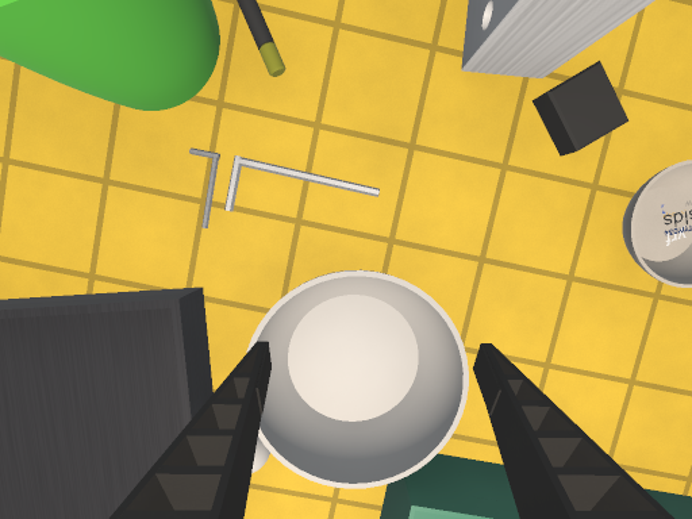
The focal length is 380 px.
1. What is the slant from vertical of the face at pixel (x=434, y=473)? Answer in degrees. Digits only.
0
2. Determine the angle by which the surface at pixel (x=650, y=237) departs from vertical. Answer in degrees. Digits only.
90
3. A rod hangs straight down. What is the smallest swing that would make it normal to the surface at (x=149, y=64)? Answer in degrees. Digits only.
87
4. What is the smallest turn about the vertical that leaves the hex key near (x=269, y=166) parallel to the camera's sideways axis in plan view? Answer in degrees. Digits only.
12
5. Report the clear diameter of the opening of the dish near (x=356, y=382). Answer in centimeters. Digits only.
10.7
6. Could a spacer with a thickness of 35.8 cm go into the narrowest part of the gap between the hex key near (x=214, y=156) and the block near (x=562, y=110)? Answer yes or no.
No.
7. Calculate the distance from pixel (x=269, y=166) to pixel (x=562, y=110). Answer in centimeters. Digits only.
15.8
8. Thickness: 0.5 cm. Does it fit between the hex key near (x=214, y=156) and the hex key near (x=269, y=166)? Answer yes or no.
Yes.
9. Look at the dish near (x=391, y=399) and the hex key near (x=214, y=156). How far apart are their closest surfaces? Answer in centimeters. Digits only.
6.3
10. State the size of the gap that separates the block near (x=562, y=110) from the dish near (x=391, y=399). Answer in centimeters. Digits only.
11.1
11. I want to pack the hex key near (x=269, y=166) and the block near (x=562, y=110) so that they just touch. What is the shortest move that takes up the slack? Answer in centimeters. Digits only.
9.9
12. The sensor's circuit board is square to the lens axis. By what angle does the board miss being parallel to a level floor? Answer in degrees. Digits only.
6
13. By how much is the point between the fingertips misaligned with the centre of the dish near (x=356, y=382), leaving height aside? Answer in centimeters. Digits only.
3.1
